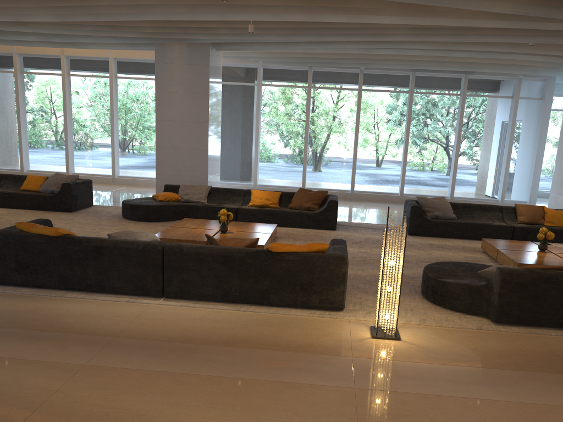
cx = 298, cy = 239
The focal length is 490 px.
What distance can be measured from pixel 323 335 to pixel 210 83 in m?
8.29

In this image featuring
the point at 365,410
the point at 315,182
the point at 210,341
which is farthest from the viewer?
the point at 315,182

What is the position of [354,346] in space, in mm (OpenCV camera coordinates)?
(487, 925, 4200)

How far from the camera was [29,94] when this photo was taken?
14.0 m

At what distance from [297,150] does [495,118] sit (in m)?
5.45

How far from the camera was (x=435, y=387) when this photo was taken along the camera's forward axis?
3577 mm

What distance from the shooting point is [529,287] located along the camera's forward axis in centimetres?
470

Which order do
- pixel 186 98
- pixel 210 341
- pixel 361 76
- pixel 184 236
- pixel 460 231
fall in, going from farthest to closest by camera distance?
pixel 361 76 → pixel 186 98 → pixel 460 231 → pixel 184 236 → pixel 210 341

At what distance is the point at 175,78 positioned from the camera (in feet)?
36.1

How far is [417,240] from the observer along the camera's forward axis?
8.62m

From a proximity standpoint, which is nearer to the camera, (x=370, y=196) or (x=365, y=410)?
(x=365, y=410)

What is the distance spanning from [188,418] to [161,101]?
9.47 m

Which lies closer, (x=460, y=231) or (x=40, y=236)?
(x=40, y=236)

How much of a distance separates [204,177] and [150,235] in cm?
640

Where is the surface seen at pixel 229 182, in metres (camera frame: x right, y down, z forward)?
(-1.98, -1.63, 14.05)

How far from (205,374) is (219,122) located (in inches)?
377

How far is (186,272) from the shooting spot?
16.2ft

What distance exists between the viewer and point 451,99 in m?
13.2

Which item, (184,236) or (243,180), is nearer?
(184,236)

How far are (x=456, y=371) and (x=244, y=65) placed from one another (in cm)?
1144

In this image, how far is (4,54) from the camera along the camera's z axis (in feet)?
45.0

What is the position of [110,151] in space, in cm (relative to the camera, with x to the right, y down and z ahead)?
(-547, -254, 1418)

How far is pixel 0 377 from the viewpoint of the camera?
11.1 feet
